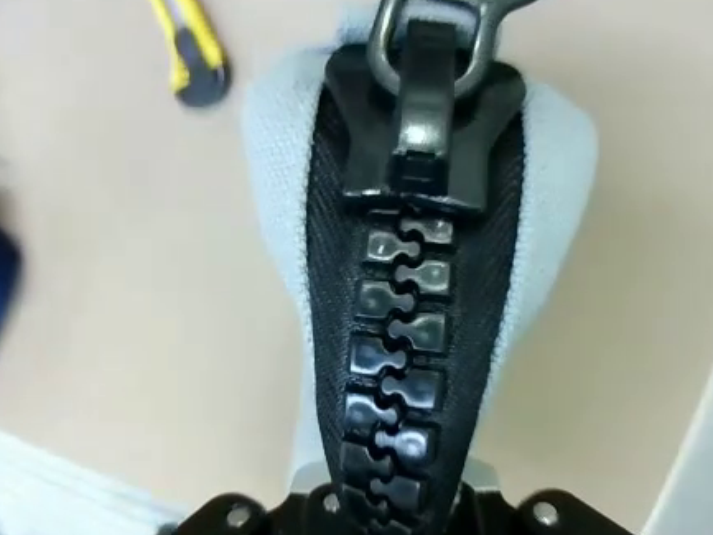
| viewer distance to the case seen at <552, 185> | 93 mm |
| range pixel <216, 139> to the case seen at <552, 185> | 272 mm |
| distance from camera to pixel <531, 170> | 92 mm |
